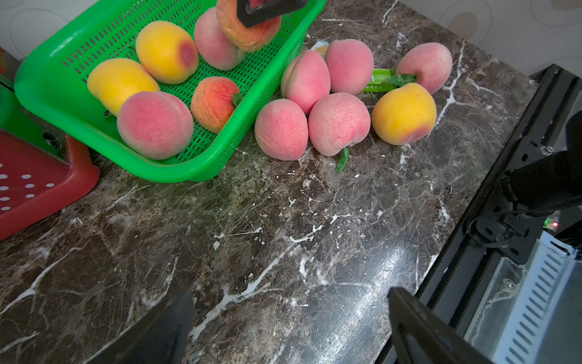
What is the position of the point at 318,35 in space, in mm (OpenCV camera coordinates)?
(61, -278, 418)

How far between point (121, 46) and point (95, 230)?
25.2 cm

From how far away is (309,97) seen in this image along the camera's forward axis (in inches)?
11.42

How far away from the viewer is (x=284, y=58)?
10.14 inches

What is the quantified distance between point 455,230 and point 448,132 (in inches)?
6.13

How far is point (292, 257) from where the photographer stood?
264mm

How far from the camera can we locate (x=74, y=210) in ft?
0.90

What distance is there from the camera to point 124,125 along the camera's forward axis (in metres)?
0.23

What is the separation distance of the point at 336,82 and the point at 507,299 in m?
0.35

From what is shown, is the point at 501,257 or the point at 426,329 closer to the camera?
the point at 426,329

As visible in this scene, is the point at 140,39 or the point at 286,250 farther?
the point at 140,39

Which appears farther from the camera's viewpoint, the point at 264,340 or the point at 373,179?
the point at 373,179

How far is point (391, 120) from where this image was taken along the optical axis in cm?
28.0

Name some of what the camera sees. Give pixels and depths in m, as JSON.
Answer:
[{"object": "bench", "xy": [251, 236], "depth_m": 0.271}]

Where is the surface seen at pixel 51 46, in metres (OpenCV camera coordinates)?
(-0.291, -0.153, 0.249)

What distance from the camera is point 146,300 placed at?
241 millimetres

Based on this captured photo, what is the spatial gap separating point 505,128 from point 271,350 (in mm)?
488

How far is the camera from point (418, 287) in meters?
0.26
